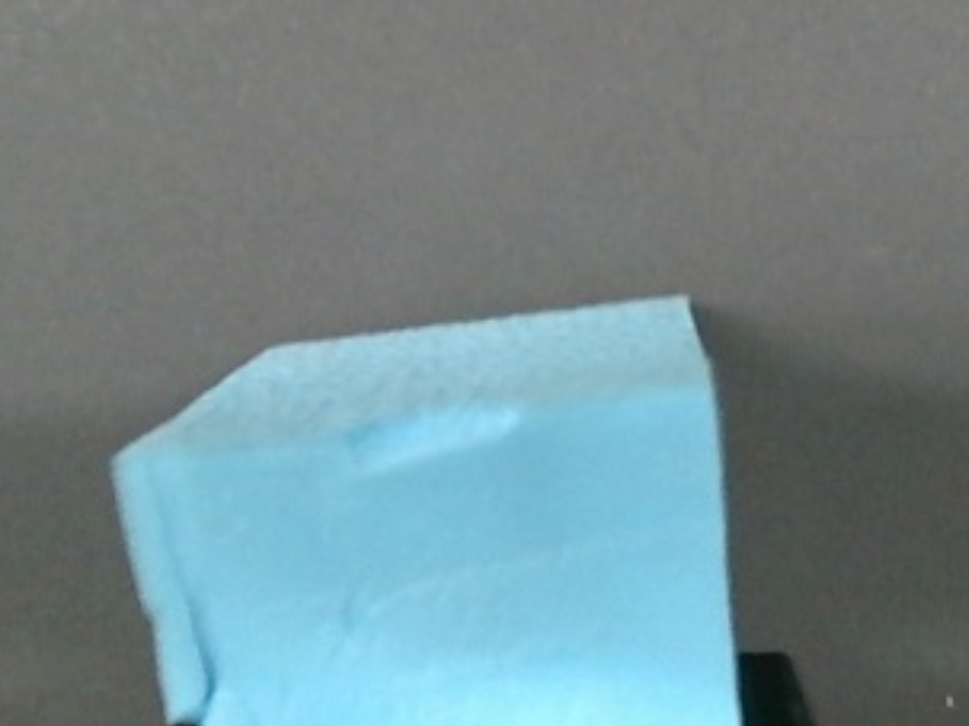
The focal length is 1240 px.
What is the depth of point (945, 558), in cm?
18.1
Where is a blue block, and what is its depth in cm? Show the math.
Position in the image: (430, 554)
Opposite edges: (167, 708), (729, 638)
Size in the image = √((729 - 167)² + (708 - 638)²) = 566 px
Physical size ≈ 5.3 cm
Depth = focal length × physical size / size in the image = 1240 × 5.3 / 566 = 11.6 cm
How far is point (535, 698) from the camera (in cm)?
11.5
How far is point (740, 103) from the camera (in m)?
0.173
